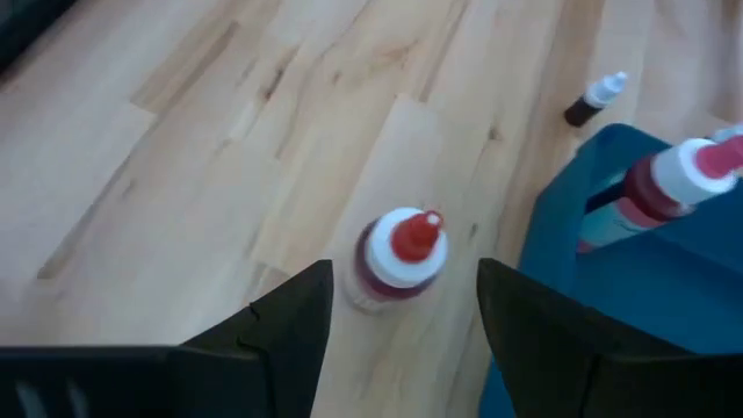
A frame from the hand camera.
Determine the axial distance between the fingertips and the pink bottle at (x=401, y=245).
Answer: 1.9 centimeters
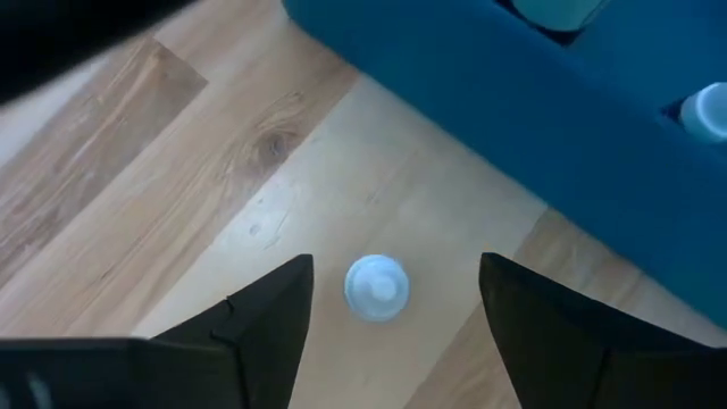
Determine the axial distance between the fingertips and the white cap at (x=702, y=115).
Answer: 1.9 centimeters
